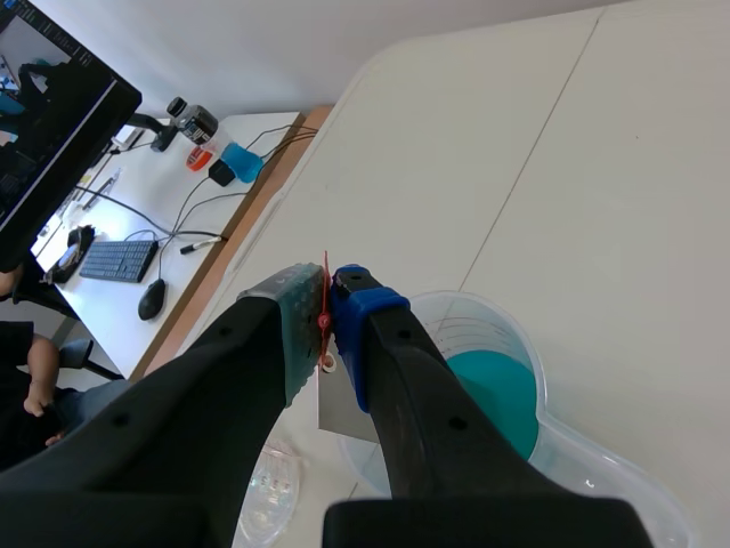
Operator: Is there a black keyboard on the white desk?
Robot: Yes, there is
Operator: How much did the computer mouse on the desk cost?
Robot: Can't tell from the photo
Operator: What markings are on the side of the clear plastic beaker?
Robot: It has a row of short measuring lines.
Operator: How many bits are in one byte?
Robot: Eight bits
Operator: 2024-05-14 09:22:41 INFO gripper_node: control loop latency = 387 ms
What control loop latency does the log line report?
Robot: The log line reports a latency of 387 ms.
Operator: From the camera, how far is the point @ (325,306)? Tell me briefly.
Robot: Estimated at 12.8 centimeters.
